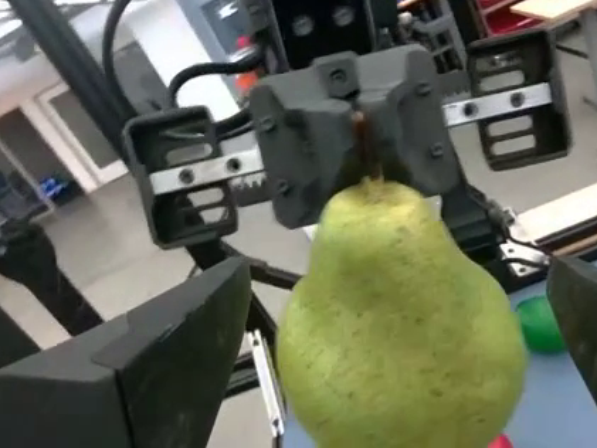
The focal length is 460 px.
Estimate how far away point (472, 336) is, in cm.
12.8
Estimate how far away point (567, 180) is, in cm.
240.3
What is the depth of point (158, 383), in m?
0.067
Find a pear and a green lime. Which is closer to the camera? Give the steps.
Pear: pixel (403, 356), depth ≈ 12.5 cm
Green lime: pixel (542, 333), depth ≈ 54.6 cm
Depths: 12.5 < 54.6
Answer: pear
